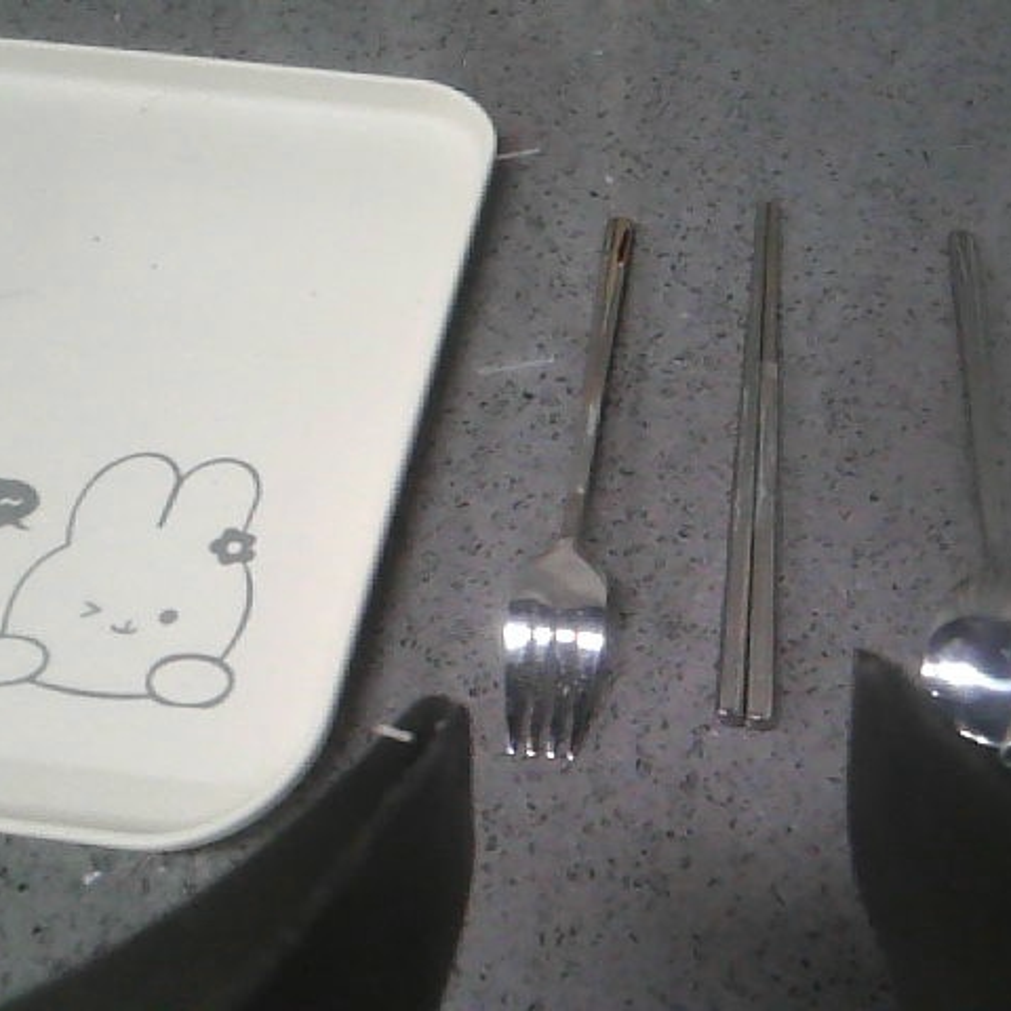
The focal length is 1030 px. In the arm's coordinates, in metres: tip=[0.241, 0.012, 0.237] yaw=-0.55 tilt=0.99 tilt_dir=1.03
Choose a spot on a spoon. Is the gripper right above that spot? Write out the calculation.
Spoon: pixel (997, 664)
Where the gripper would land: (679, 991)
Gap right in the picture ≈ 0.082 m
Gap up in the picture ≈ 0.074 m
Picture right, in the arm's axes = (cos(yaw), sin(yaw)) = (cos(-0.55), sin(-0.55)) = (0.853, -0.523)
Picture up, in the arm's axes = (-sin(yaw), cos(yaw)) = (0.523, 0.853)
Move = gap right × picture right + gap up × picture up = 0.082 × (0.853, -0.523) + 0.074 × (0.523, 0.853) = (0.109, 0.020) m
New position = tip + move = (0.241, 0.012) + (0.109, 0.020) = (0.350, 0.032) m
Length of the move = √(0.109² + 0.020²) = 0.111 m
Lined up (within 0.02 m)? 0.111 ≥ 0.02, so no
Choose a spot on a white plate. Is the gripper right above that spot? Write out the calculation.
White plate: pixel (224, 243)
Where the gripper would land: (679, 991)
Gap right in the picture ≈ -0.142 m
Gap up in the picture ≈ 0.218 m
Picture right, in the arm's axes = (cos(yaw), sin(yaw)) = (cos(-0.55), sin(-0.55)) = (0.853, -0.523)
Picture up, in the arm's axes = (-sin(yaw), cos(yaw)) = (0.523, 0.853)
Move = gap right × picture right + gap up × picture up = -0.142 × (0.853, -0.523) + 0.218 × (0.523, 0.853) = (-0.007, 0.260) m
New position = tip + move = (0.241, 0.012) + (-0.007, 0.260) = (0.234, 0.272) m
Length of the move = √((-0.007)² + 0.260²) = 0.260 m
Lined up (within 0.02 m)? 0.260 ≥ 0.02, so no
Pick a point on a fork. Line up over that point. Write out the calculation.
Fork: pixel (557, 609)
Where the gripper would land: (679, 991)
Gap right in the picture ≈ -0.029 m
Gap up in the picture ≈ 0.088 m
Picture right, in the arm's axes = (cos(yaw), sin(yaw)) = (cos(-0.55), sin(-0.55)) = (0.853, -0.523)
Picture up, in the arm's axes = (-sin(yaw), cos(yaw)) = (0.523, 0.853)
Move = gap right × picture right + gap up × picture up = -0.029 × (0.853, -0.523) + 0.088 × (0.523, 0.853) = (0.021, 0.090) m
New position = tip + move = (0.241, 0.012) + (0.021, 0.090) = (0.262, 0.102) m
Length of the move = √(0.021² + 0.090²) = 0.092 m
Lined up to begin with (within 0.02 m)? 0.092 ≥ 0.02, so no
